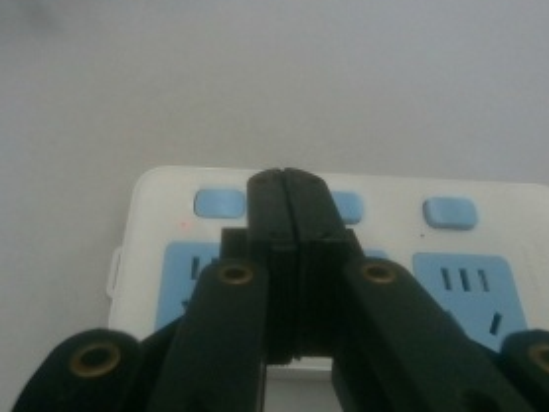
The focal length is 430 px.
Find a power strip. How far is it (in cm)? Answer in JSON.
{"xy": [486, 239], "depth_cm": 15.2}
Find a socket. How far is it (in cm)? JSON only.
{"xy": [467, 280], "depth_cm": 14.4}
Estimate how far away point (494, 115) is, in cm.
22.1
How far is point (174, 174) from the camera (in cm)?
16.2
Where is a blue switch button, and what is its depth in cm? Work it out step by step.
Location: (449, 211)
Edges: (423, 213), (476, 213)
Size in pixels = 476 − 423 = 53 px
Physical size ≈ 2.0 cm
Depth = focal length × physical size / size in pixels = 430 × 2.0 / 53 = 16.2 cm
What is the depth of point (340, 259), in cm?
8.0
